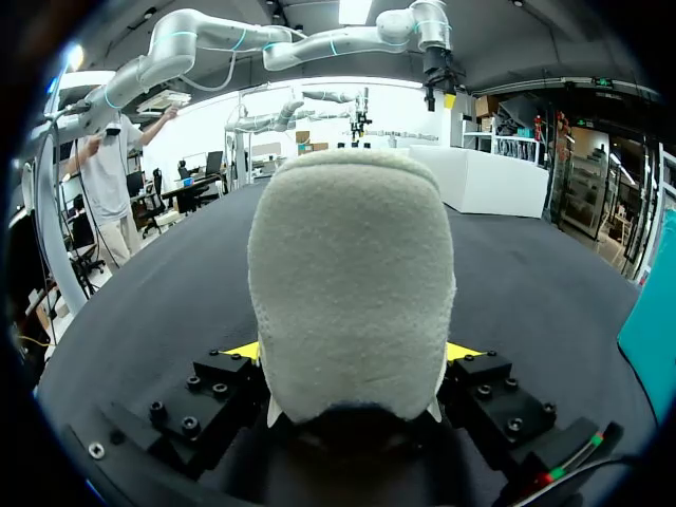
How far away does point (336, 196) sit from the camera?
0.056 meters

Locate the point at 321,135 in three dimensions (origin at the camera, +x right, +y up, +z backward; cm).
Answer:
(-62.2, 240.1, -378.2)

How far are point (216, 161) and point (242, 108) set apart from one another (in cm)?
62.8

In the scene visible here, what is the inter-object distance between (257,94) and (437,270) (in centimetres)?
245.9

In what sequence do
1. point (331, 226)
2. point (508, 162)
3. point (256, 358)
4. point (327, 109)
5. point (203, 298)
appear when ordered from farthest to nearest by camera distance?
point (327, 109), point (508, 162), point (203, 298), point (256, 358), point (331, 226)

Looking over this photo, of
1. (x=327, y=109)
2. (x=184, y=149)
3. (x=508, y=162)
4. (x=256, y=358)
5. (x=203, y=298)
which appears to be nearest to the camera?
(x=256, y=358)

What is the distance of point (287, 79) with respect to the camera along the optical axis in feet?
10.728

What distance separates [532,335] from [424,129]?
4.965 metres

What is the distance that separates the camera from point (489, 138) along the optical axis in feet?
10.995

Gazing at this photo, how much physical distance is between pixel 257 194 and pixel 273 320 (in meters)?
0.672

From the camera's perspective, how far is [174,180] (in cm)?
367.0

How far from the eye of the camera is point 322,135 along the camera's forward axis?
12.408ft

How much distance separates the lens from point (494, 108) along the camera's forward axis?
2984 mm

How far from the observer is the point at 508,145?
2.598 metres

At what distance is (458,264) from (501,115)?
4.018 m

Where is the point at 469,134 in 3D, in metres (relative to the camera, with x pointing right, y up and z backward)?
(2.452, 2.657, -3.694)

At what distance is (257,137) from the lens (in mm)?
3754

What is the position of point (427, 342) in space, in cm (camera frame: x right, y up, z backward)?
(2.2, -2.5, -6.0)

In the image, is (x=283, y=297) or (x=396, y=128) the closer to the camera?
(x=283, y=297)

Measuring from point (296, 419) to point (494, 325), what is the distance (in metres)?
0.165

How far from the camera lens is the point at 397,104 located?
3.762 meters

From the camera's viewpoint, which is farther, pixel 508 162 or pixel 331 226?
pixel 508 162
